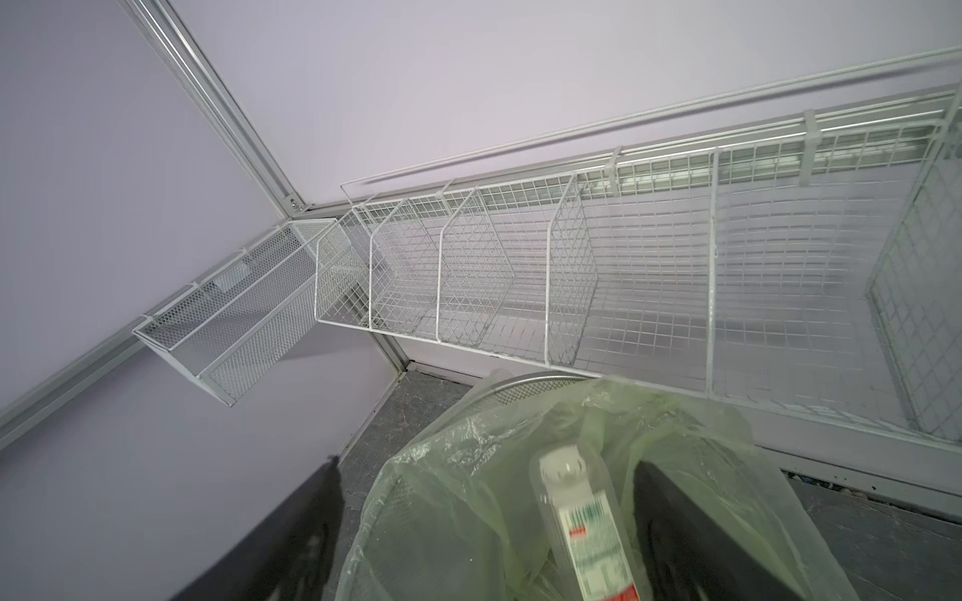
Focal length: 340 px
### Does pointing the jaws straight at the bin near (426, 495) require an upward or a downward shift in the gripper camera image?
down

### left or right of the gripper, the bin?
left

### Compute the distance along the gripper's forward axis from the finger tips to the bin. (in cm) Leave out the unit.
11

